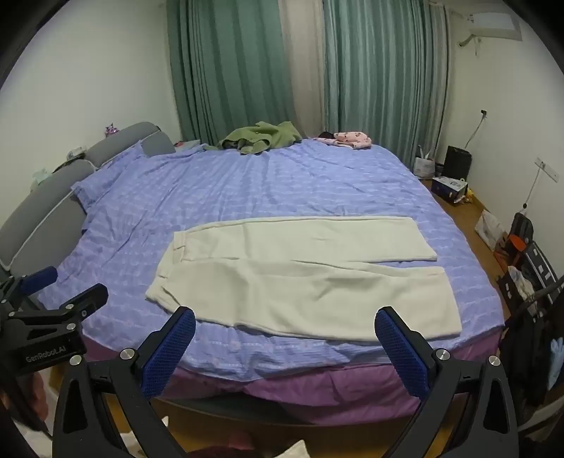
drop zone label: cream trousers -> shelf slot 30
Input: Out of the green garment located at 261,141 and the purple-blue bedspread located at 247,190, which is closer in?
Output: the purple-blue bedspread
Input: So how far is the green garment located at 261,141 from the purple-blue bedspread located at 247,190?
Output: around 0.649 metres
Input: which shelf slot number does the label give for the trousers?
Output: The label gives shelf slot 30.
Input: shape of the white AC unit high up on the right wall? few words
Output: long rectangular box
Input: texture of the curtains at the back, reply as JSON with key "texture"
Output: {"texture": "vertical folds"}
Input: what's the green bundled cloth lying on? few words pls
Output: on the bed
